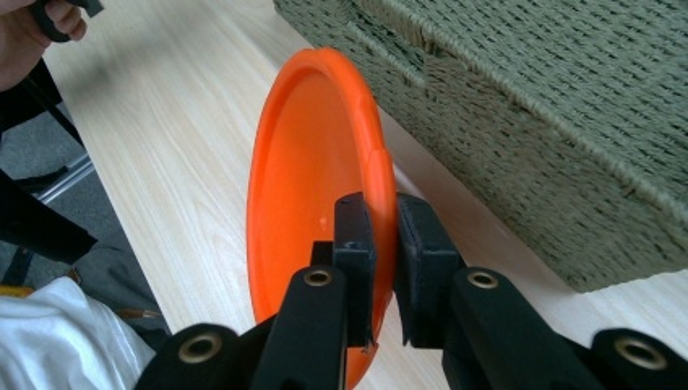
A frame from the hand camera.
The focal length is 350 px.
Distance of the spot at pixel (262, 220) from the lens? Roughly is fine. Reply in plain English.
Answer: From where the picture was taken, the spot at pixel (262, 220) is about 237 millimetres away.
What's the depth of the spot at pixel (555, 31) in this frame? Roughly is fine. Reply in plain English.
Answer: As far as I can tell, the spot at pixel (555, 31) is 294 millimetres from the camera.
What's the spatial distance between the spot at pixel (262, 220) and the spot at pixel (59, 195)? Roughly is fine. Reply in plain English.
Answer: The 3D distance between the spot at pixel (262, 220) and the spot at pixel (59, 195) comes to 1450 millimetres.
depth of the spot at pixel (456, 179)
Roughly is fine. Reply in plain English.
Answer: The image puts the spot at pixel (456, 179) at a depth of 272 millimetres.
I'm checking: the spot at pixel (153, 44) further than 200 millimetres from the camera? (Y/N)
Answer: Y
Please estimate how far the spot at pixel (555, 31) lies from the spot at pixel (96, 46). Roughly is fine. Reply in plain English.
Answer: The estimated distance from the spot at pixel (96, 46) to the spot at pixel (555, 31) is 505 millimetres.
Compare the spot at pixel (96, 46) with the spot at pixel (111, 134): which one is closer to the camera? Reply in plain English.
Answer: Of the spot at pixel (96, 46) and the spot at pixel (111, 134), the one in front from the camera's view is the spot at pixel (111, 134).
